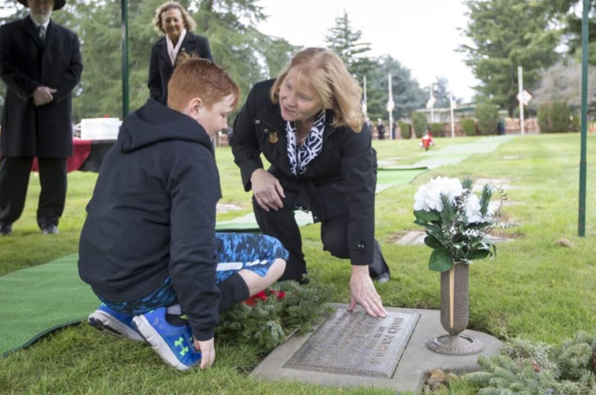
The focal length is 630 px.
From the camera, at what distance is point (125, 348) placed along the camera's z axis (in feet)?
8.30

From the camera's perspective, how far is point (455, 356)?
93.2 inches

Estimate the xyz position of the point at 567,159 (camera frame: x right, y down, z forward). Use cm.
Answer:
(560, -78, 1307)

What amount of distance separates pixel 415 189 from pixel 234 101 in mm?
6117

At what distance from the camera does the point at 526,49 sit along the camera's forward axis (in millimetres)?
43317

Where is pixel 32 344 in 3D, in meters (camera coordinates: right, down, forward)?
(-1.09, 0.60, 2.59)

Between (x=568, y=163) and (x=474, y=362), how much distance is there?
11.0 metres

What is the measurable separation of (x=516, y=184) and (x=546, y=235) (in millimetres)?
4053

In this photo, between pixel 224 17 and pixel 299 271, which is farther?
pixel 224 17

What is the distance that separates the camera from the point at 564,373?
2033 millimetres

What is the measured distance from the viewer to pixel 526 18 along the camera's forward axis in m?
45.4

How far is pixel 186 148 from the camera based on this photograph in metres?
2.17

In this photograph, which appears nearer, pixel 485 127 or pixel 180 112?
pixel 180 112

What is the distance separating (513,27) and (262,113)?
46960mm

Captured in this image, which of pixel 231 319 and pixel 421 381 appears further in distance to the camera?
pixel 231 319

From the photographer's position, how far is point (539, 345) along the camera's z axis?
6.98 ft

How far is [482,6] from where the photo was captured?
47.0m

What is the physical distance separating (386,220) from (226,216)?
5.36ft

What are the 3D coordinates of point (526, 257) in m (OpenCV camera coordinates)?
(1.44, 0.38, 3.96)

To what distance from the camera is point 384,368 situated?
2257 mm

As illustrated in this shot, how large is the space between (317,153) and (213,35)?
29.6m

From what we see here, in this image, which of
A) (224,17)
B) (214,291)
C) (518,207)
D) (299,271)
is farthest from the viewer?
(224,17)

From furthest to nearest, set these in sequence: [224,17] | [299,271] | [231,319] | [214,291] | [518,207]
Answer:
[224,17], [518,207], [299,271], [231,319], [214,291]
